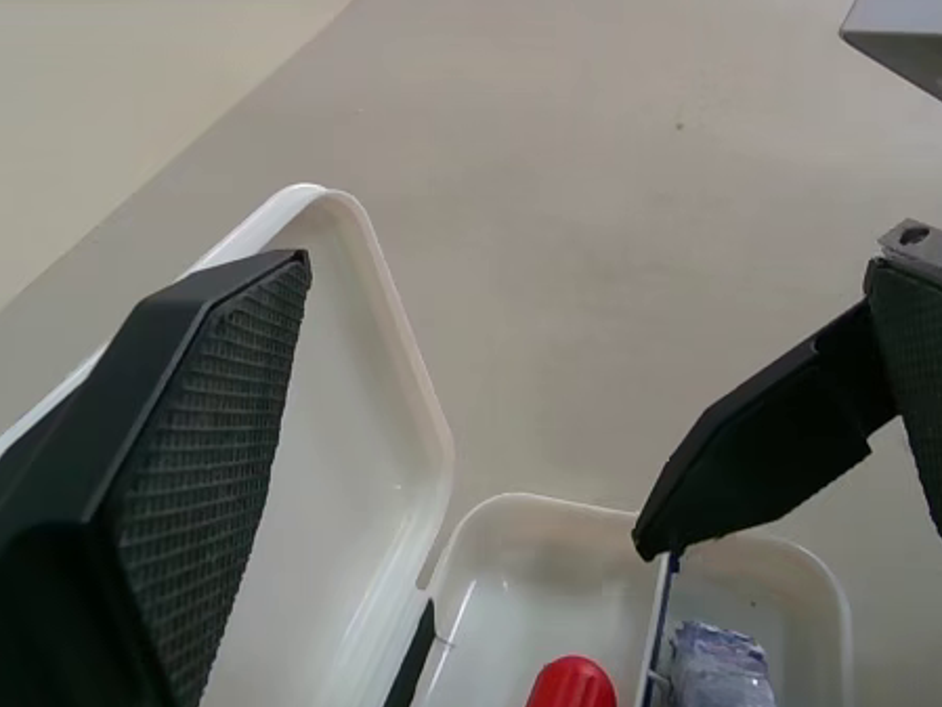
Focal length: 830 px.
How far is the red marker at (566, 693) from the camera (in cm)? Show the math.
Real size ≈ 1.6 cm
Edge pixels: (531, 693), (613, 693)
Size in pixels = 613 − 531 = 82 px
Depth = focal length × real size / size in pixels = 830 × 1.6 / 82 = 16.2 cm
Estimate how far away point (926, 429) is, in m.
0.089
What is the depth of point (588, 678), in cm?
16.3
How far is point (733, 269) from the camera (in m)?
0.296
